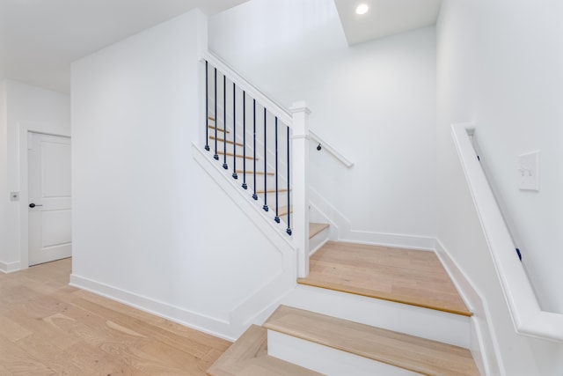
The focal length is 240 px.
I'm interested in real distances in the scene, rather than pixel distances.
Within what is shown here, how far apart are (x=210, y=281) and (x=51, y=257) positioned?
339cm

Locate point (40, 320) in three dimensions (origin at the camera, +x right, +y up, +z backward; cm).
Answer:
(-209, -114, -211)

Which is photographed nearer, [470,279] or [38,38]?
[470,279]

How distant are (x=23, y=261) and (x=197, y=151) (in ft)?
11.1

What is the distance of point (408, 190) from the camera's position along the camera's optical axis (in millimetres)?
2332

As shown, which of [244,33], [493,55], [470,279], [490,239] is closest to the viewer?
[490,239]

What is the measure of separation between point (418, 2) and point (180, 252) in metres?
2.82

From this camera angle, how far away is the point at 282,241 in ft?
5.39

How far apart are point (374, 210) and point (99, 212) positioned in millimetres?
2862

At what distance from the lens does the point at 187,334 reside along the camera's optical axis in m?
1.94

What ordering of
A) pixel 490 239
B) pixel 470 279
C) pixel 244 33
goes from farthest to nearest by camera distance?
pixel 244 33 → pixel 470 279 → pixel 490 239

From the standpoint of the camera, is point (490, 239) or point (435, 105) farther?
point (435, 105)

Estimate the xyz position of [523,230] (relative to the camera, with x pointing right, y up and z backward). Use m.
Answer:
(0.82, -0.14, -0.82)

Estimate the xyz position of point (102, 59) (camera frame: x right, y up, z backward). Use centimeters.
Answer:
(-187, 134, -254)

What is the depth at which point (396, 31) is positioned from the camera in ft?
7.55

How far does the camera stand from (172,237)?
2111 mm

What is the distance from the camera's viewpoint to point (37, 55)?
8.68ft

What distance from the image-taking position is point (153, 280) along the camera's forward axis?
7.30 feet

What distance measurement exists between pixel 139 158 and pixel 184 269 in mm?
1121

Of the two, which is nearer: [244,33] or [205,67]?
[205,67]

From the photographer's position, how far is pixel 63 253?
12.6ft

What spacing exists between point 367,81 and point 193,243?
225 centimetres

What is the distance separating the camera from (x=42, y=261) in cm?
357
